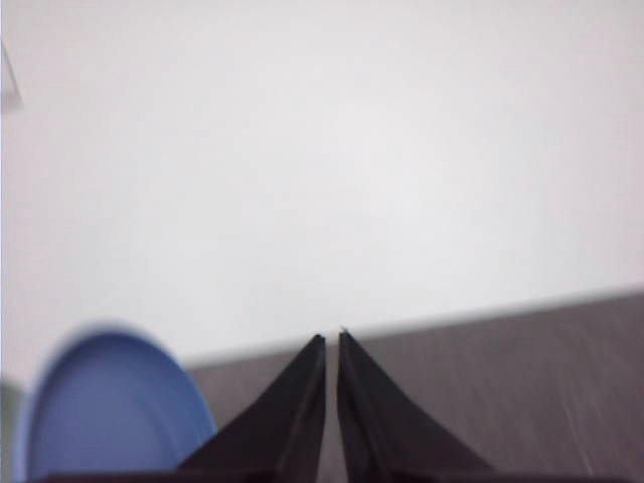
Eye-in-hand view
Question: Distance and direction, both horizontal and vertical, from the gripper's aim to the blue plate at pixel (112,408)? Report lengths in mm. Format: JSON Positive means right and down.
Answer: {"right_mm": -165, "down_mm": 171}

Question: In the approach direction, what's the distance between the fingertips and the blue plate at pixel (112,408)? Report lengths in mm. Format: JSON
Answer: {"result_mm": 172}

